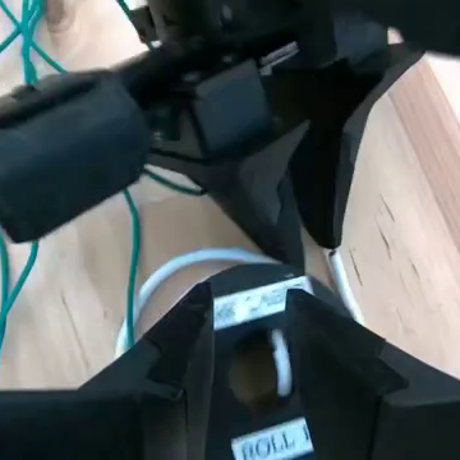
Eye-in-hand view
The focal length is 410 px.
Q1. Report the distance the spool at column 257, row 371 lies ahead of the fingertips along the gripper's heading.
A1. Roughly 11 millimeters

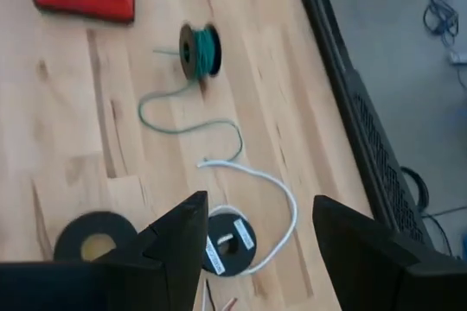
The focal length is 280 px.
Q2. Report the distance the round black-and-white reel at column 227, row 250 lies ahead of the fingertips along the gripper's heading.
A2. Roughly 152 millimeters

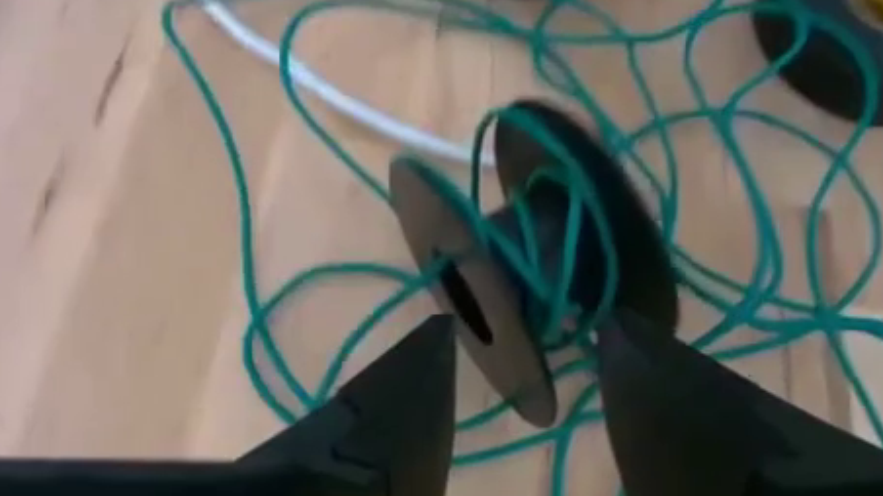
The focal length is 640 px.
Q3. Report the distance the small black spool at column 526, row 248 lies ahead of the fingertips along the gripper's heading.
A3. Roughly 27 millimeters

